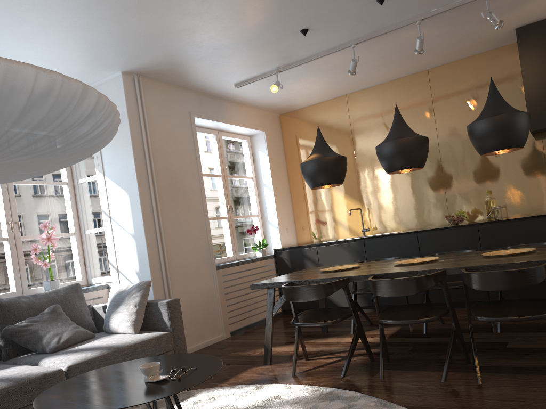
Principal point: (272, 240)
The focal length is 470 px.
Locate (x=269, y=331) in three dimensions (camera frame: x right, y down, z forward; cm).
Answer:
(-3, 76, 390)

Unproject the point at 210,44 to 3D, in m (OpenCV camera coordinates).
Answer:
(-0.55, -1.71, 4.12)

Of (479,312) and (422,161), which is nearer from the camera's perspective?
(479,312)

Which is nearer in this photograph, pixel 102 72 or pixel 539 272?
pixel 539 272

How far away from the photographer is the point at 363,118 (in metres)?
6.16

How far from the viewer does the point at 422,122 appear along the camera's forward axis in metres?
5.77

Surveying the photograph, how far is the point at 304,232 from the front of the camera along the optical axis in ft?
22.2

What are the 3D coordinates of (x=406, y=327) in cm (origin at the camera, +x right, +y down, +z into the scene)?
(128, 84, 452)

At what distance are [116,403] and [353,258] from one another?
4123 mm

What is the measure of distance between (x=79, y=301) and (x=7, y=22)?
7.29 ft

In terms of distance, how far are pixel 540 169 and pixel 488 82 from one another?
3.72 ft

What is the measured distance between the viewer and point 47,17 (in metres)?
3.31

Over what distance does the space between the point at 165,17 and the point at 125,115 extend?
3.94 feet

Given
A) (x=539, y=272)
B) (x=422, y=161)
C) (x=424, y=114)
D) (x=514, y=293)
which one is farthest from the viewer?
(x=424, y=114)

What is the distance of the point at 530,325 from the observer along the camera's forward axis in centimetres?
397

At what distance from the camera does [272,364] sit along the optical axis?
3.89 meters

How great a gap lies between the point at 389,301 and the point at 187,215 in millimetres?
2492

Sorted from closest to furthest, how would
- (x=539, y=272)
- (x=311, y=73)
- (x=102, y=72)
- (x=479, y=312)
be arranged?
(x=539, y=272), (x=479, y=312), (x=102, y=72), (x=311, y=73)

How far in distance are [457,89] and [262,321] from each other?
3656mm

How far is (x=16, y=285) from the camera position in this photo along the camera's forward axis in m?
4.33

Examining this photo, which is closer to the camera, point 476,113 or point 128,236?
point 128,236

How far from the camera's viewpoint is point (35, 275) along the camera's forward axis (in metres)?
48.0

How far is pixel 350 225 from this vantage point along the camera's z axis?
639 cm
